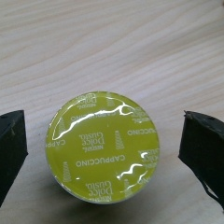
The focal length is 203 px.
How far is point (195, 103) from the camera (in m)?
0.148
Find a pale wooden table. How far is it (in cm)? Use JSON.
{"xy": [29, 48], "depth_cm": 17.3}
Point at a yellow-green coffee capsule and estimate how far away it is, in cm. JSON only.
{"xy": [103, 146], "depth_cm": 9.2}
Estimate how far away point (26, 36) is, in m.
0.179
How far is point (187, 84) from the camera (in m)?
0.156
